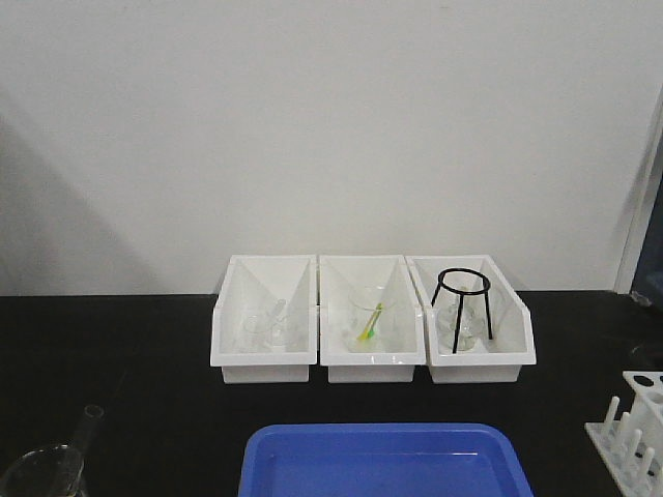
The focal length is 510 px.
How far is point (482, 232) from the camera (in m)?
0.979
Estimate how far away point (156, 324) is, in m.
0.927
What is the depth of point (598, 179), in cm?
94.2
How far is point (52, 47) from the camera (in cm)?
82.7
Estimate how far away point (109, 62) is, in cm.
84.2
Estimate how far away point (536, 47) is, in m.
0.850
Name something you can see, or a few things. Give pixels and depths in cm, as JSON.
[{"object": "glass flask in right bin", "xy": [473, 339], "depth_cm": 87.1}, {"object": "yellow green dropper", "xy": [368, 333], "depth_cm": 86.0}, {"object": "glass beaker in middle bin", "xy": [369, 311], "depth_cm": 94.3}, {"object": "glassware in left bin", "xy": [269, 332], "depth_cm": 88.0}, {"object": "black wire tripod stand", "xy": [441, 286], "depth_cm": 92.9}]
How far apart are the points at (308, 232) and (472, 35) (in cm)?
44.3
